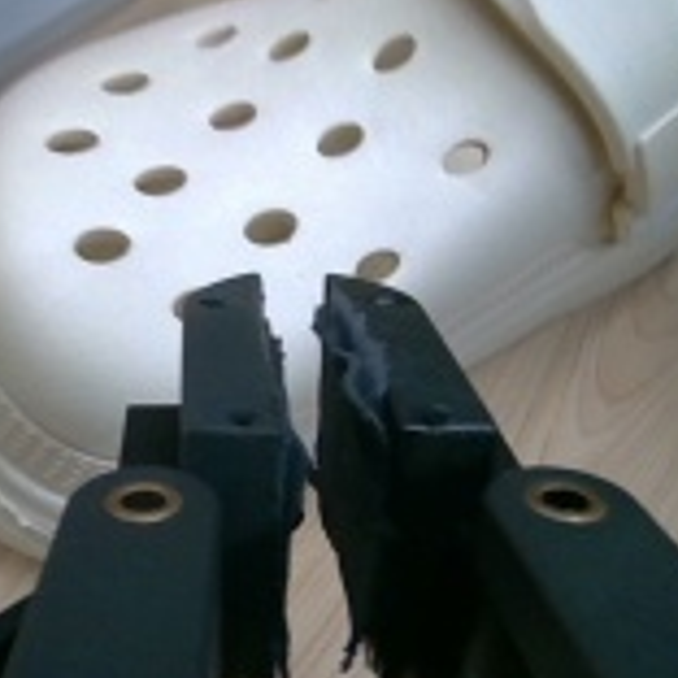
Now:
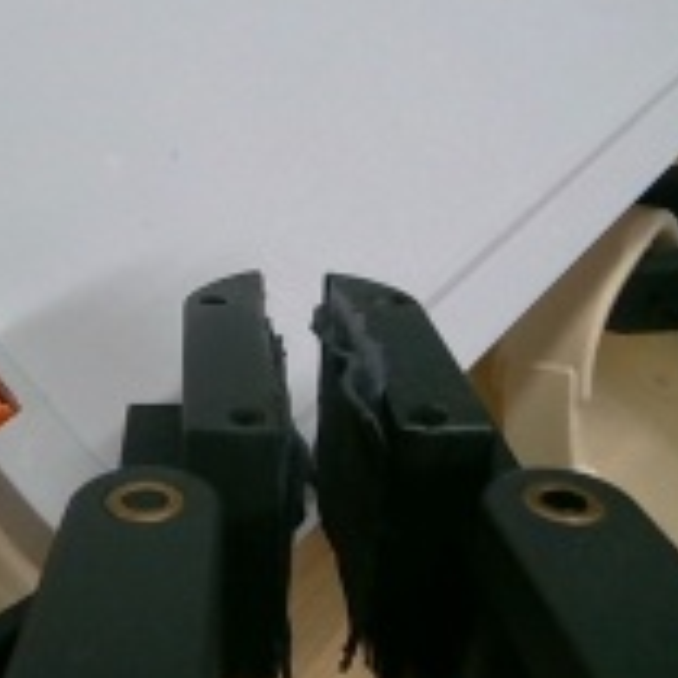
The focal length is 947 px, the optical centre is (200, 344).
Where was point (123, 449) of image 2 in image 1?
on the gripper
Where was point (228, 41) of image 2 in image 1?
out of view
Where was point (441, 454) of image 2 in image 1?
on the gripper
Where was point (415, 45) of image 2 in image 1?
out of view
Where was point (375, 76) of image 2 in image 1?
out of view
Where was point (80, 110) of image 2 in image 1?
out of view
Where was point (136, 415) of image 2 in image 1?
on the gripper
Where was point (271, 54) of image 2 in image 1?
out of view
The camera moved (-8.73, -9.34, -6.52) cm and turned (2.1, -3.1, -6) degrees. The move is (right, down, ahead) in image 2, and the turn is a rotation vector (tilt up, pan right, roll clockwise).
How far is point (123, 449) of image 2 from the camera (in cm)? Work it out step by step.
Match in image 1: it moves with the camera, so can't triangulate
Estimated depth: about 8.9 cm
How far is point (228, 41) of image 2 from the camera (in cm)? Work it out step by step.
Match in image 1: out of view, so can't triangulate
Estimated depth: about 14.1 cm
